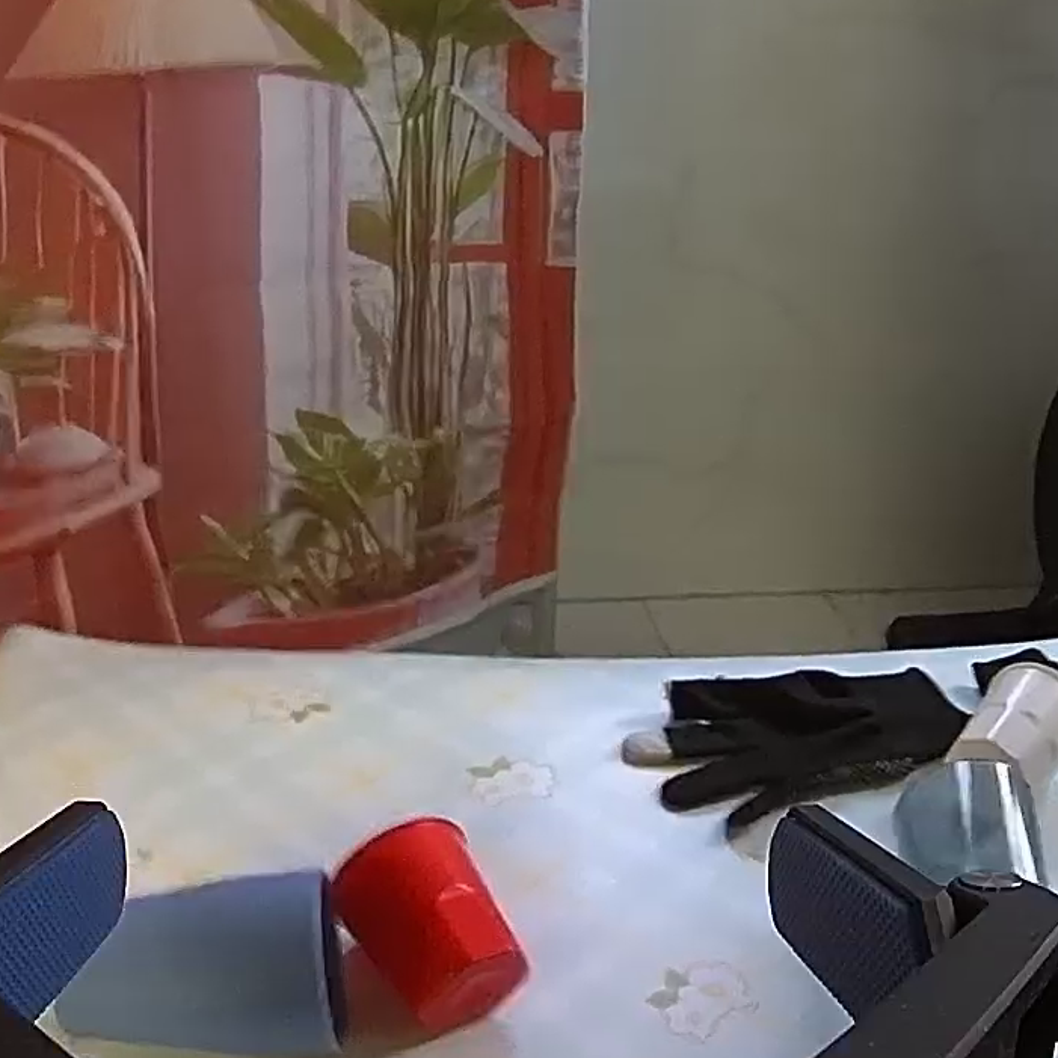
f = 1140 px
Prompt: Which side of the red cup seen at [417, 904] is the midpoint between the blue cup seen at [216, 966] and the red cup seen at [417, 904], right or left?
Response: left

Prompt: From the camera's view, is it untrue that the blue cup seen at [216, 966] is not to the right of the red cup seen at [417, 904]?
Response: no

